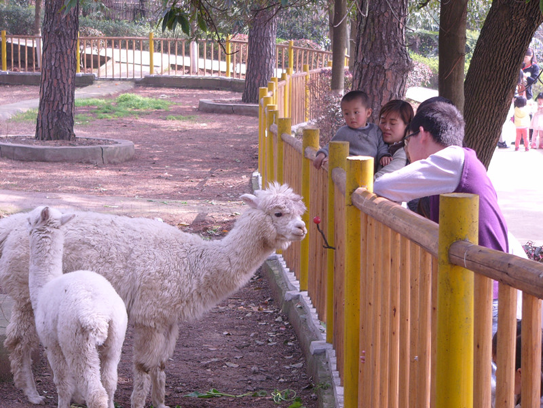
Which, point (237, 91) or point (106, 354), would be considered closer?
point (106, 354)

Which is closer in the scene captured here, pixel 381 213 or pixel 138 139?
pixel 381 213

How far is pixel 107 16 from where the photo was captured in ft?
124

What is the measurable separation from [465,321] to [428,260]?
12.4 inches

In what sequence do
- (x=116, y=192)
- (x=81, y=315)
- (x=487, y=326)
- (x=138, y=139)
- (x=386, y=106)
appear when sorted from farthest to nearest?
1. (x=138, y=139)
2. (x=116, y=192)
3. (x=386, y=106)
4. (x=81, y=315)
5. (x=487, y=326)

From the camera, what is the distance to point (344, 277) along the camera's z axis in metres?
3.43

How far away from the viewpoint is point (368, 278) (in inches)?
112

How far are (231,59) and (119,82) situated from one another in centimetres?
549

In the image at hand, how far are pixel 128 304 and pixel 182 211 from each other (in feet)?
13.6

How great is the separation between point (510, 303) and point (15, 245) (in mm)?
3509

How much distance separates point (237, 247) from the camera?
448cm

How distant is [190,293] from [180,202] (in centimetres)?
496

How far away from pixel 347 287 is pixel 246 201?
4.96 feet

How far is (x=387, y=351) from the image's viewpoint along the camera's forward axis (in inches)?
102

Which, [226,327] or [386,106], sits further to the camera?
[226,327]

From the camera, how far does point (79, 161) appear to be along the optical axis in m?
12.7

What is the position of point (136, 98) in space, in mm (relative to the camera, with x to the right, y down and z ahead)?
(-4618, -3595, 22875)

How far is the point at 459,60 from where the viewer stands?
257 inches

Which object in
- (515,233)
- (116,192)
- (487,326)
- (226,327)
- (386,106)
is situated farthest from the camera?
(116,192)

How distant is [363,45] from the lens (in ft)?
22.7

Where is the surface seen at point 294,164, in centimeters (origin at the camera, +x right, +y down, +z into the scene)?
(20, -34, 582)

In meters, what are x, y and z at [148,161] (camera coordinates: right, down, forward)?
(-2.48, -0.85, 13.42)

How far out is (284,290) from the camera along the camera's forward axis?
5.89 m
